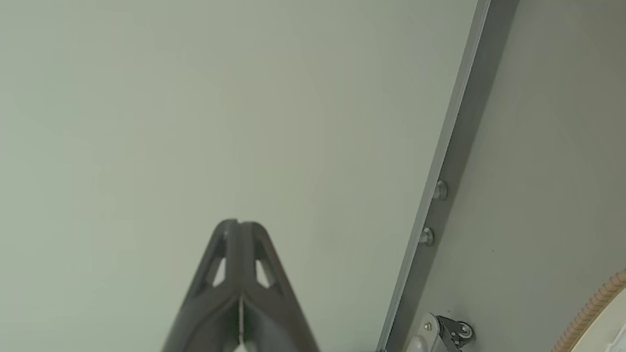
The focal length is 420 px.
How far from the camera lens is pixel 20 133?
1.826 ft

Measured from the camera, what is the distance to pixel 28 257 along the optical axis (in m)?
0.639

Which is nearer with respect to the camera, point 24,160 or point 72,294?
point 24,160

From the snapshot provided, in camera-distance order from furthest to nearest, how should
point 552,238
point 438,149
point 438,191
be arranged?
point 438,191
point 438,149
point 552,238

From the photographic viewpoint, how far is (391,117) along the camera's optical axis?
71.9cm

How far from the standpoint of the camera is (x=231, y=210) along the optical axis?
0.718 metres

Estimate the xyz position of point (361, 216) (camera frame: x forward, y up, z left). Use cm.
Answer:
(79.6, -7.6, -8.6)

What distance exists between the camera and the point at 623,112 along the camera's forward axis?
55.2 cm

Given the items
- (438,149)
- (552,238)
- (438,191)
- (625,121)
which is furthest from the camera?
(438,191)

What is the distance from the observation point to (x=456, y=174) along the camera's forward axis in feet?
2.785

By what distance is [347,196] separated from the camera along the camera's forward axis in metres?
0.769

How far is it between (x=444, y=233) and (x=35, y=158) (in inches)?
29.85

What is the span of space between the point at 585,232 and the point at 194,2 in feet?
1.936

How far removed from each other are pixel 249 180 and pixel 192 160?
103mm

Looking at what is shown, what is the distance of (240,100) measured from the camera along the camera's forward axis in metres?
0.639

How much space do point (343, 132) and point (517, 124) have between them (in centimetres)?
25.7

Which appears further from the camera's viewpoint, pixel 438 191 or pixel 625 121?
pixel 438 191

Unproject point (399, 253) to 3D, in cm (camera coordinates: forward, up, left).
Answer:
(86.1, -15.4, -16.6)

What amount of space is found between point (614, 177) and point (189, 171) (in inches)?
22.14

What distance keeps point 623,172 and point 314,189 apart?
15.83 inches

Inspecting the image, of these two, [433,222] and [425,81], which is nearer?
[425,81]

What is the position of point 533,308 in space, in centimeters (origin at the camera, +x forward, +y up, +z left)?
(66.9, -19.6, -31.8)

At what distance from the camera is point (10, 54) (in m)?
0.511
